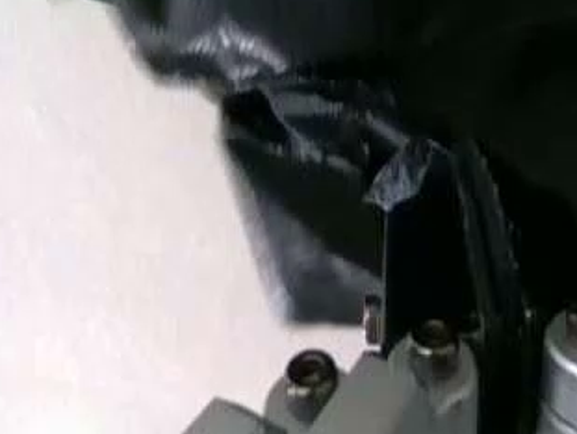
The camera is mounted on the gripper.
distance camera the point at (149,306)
41.4 cm.
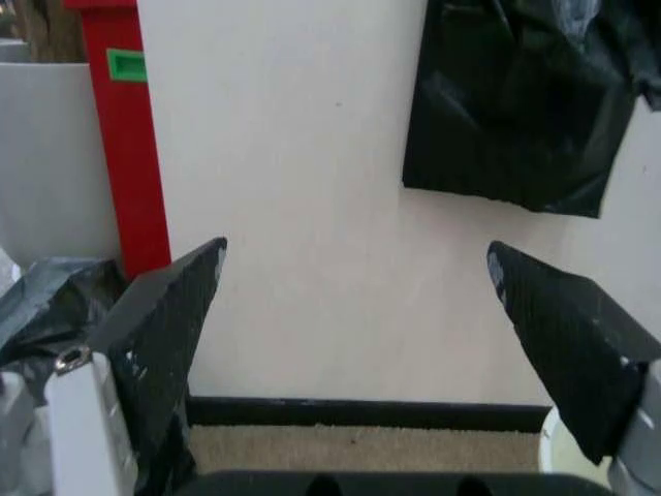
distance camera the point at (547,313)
9.4 cm.
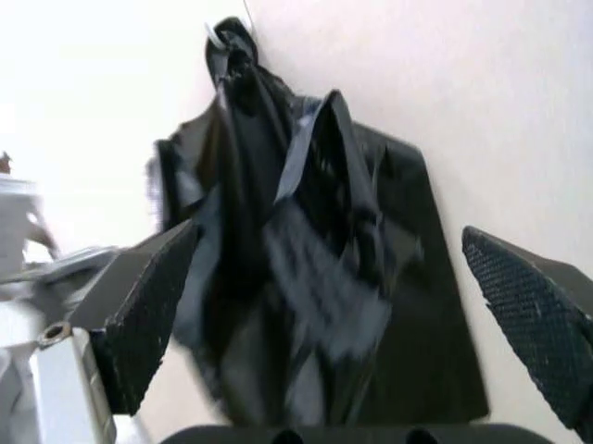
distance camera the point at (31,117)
49.4 cm.
